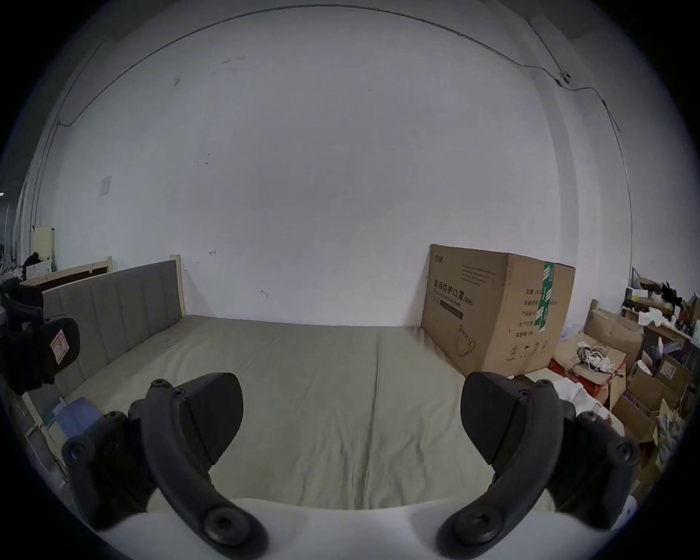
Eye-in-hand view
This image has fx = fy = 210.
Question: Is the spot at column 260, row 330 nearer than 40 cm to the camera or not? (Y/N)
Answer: N

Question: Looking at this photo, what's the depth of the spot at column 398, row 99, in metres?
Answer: 0.909

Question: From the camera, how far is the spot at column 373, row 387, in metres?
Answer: 0.630

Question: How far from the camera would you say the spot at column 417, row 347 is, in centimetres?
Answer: 92.5

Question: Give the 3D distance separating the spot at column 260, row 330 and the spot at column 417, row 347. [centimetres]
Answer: 78.8

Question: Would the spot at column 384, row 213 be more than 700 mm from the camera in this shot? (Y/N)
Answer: Y

